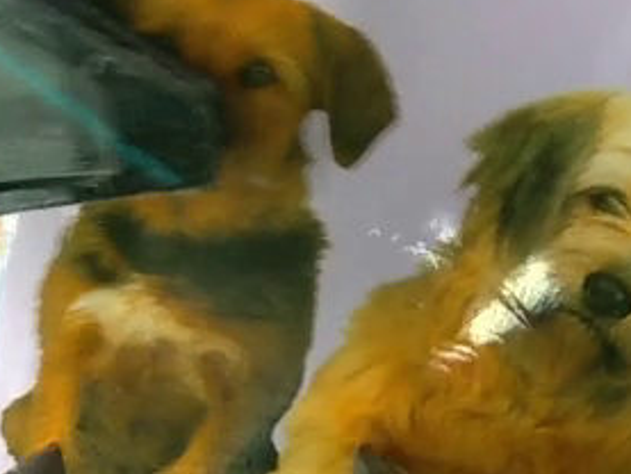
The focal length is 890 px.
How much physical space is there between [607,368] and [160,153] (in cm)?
7.2

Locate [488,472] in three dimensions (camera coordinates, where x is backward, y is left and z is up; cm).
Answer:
(-14.1, -2.7, -3.7)

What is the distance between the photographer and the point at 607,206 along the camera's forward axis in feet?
0.44

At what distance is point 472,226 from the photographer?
14.6cm

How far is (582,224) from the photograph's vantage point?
0.14m

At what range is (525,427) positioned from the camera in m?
0.14

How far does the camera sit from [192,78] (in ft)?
0.36

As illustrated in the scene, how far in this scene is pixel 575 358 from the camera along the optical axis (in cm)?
13.6

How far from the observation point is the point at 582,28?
137mm

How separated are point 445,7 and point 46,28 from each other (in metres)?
0.07

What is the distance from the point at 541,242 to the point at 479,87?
0.03 meters

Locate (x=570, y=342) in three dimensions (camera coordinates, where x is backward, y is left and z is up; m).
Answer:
(-0.136, -0.038, -0.016)

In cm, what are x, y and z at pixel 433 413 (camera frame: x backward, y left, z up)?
(-14.7, -1.9, -2.9)

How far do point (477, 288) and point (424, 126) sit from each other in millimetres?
28

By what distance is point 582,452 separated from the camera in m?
0.14

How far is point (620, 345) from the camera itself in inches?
5.22
